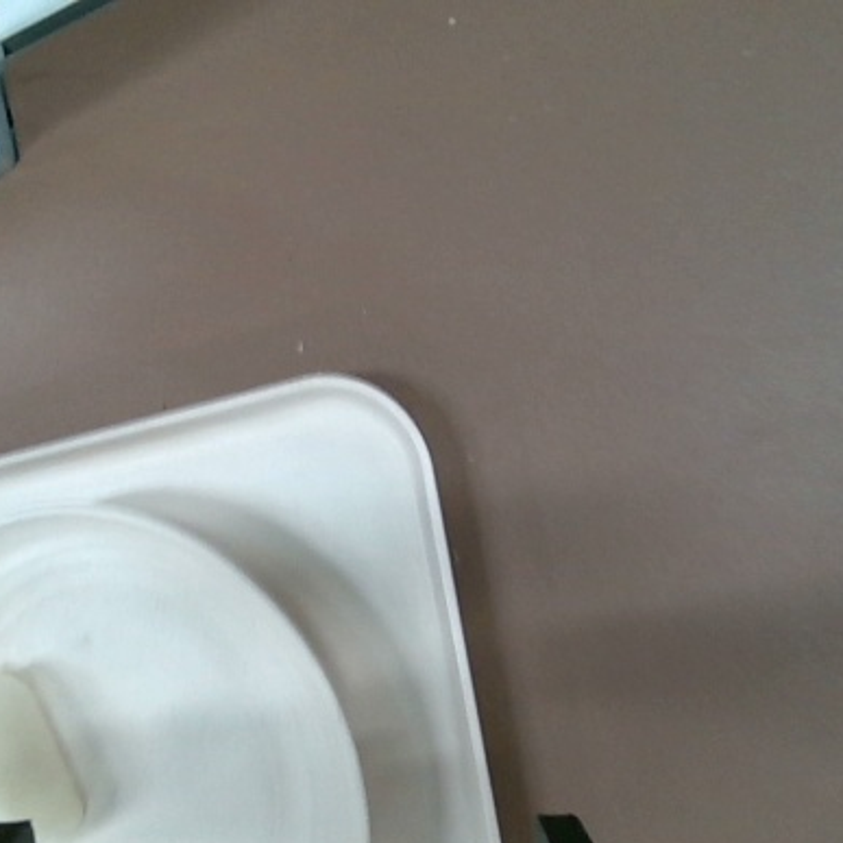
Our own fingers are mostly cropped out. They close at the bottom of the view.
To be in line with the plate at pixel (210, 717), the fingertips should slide 3.3 cm to the left.
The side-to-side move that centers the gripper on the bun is 11.4 cm to the left.
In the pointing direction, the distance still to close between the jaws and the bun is 14.3 cm.
